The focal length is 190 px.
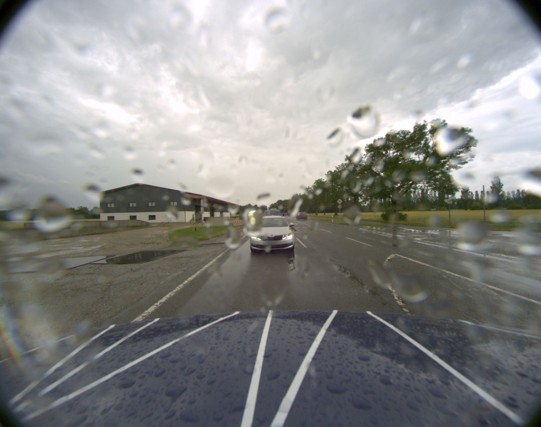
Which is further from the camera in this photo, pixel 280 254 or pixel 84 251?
pixel 84 251

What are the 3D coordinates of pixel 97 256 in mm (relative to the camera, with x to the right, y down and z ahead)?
(-9566, 2261, 10470)

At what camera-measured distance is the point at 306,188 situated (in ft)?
182

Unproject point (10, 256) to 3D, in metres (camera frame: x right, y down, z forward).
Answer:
(-15.93, 2.52, 11.61)

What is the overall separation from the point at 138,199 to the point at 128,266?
171 ft

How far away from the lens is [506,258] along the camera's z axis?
259 inches

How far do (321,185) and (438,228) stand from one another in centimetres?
3928

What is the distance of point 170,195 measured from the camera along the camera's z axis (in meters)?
49.7

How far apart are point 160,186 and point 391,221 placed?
50.8m

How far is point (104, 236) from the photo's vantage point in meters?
21.6

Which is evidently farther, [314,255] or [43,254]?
[43,254]

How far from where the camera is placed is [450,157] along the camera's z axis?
22178 mm

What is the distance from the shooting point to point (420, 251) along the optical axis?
7.68 meters

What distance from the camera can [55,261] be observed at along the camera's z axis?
32.4 ft

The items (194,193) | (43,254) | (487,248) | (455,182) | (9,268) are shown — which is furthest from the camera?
(194,193)

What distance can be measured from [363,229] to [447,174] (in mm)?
16561

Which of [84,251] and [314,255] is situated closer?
[314,255]

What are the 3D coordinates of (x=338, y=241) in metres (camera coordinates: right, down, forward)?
(3.67, 1.40, 10.47)

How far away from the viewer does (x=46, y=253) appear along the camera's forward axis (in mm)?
12255

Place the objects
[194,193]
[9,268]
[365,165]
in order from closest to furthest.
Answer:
[9,268]
[365,165]
[194,193]

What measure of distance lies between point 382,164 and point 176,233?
27256 millimetres

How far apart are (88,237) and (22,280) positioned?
700 inches

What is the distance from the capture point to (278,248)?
22.5 feet
